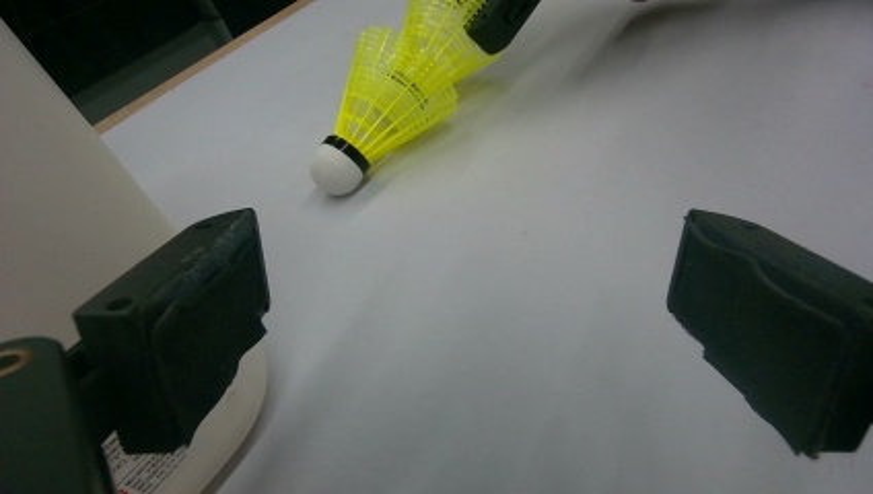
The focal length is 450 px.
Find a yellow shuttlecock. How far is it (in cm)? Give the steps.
Position in the image: (392, 108)
Endpoints: (312, 172), (408, 70)
Size in the image = sqrt((408 - 312)**2 + (172 - 70)**2) = 140 px
Physical size ~ 7.1 cm
Depth = focal length * physical size / size in the image = 450 * 7.1 / 140 = 22.8 cm
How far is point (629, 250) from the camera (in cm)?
17.1
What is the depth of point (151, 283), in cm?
6.8
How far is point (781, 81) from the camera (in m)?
0.227
